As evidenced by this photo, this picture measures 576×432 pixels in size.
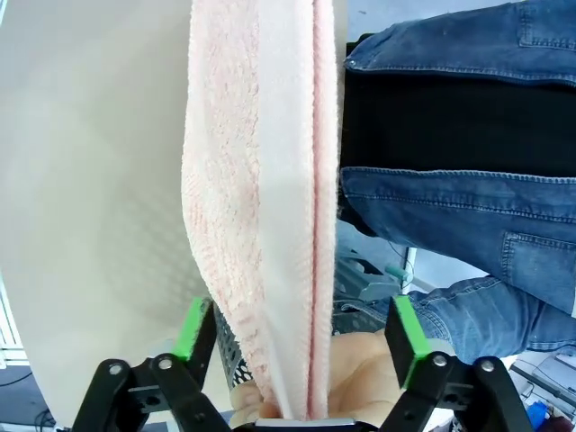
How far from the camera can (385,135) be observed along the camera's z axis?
0.448m

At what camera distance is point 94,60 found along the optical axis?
0.368m

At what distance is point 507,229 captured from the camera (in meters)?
0.313

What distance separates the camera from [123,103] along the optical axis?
406mm

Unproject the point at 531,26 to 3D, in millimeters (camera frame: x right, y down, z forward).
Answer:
(274, -221, 241)

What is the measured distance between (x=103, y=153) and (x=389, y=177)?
1.358ft

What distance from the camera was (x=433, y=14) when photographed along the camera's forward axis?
66.10 inches

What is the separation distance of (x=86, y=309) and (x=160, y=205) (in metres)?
0.214

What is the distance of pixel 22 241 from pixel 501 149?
65.5cm

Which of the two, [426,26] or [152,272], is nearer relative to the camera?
[426,26]

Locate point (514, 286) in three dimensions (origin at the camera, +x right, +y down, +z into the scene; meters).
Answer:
(0.283, 0.081, 0.333)

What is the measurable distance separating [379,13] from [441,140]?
1601 mm

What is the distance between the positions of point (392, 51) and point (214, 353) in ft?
1.931

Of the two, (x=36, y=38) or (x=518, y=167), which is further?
(x=36, y=38)

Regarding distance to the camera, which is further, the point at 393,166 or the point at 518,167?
the point at 393,166

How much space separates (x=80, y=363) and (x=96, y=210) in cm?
28.1

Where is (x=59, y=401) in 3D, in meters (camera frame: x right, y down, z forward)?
(-0.439, 0.345, 0.441)

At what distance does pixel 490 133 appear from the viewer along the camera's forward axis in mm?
307

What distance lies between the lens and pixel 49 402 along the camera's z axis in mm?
432

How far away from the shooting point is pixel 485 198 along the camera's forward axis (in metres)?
0.328

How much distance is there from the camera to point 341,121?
54.6cm
